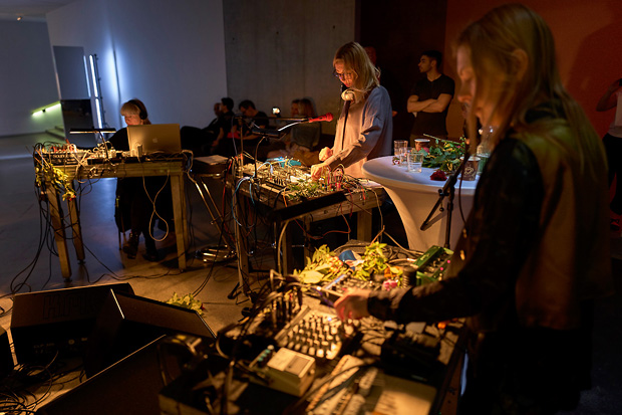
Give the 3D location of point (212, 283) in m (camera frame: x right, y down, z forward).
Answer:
(-0.77, 0.60, 3.42)

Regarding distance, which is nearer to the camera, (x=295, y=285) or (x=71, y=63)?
(x=295, y=285)

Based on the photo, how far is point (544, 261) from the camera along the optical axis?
92 cm

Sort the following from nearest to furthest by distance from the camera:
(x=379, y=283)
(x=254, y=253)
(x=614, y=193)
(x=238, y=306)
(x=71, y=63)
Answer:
(x=379, y=283) → (x=238, y=306) → (x=254, y=253) → (x=614, y=193) → (x=71, y=63)

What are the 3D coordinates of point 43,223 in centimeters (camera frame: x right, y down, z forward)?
(-302, 18, 494)

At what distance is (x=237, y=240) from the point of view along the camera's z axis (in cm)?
300

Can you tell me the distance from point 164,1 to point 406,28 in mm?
5617

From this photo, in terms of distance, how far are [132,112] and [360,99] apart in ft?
7.12

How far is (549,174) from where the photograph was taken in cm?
86

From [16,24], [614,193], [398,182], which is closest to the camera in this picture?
[398,182]

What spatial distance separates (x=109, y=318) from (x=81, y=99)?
1022 centimetres

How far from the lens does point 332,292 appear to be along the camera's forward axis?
1347mm

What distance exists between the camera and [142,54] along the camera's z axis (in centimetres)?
992

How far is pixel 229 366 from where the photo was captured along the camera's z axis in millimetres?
1035

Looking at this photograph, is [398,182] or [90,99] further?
[90,99]

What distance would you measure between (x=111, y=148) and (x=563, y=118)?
3485 mm

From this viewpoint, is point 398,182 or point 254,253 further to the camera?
point 254,253

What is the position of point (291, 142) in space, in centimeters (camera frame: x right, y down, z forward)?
(-28, -94, 629)

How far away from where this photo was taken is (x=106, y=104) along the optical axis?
12055 millimetres

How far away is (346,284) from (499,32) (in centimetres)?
87

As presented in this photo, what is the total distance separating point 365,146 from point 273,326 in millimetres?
1889

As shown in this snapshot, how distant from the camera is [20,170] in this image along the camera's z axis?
26.4 ft

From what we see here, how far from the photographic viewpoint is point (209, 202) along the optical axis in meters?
5.88
